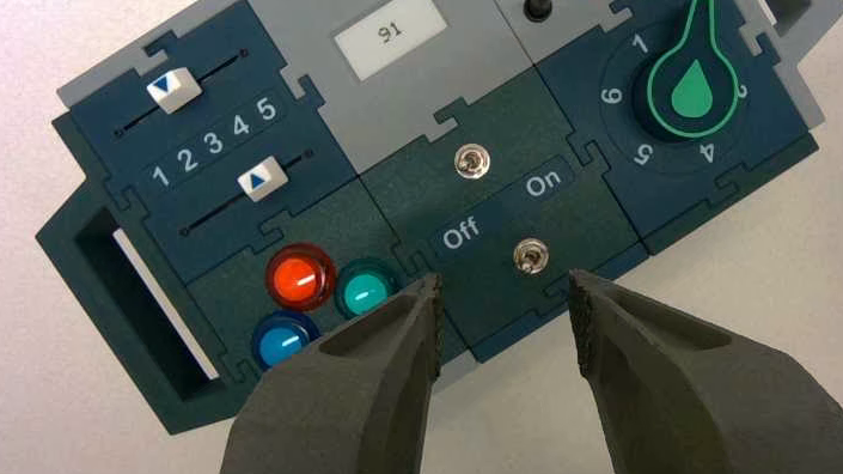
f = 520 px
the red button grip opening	0.033 m
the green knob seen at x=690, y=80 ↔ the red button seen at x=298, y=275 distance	0.201 m
